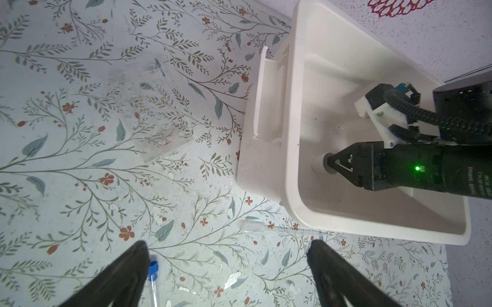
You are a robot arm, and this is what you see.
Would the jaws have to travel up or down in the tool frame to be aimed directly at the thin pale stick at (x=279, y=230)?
Down.

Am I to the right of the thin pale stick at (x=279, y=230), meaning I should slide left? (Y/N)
N.

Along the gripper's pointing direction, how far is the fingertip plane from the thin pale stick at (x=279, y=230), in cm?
16.7 centimetres.

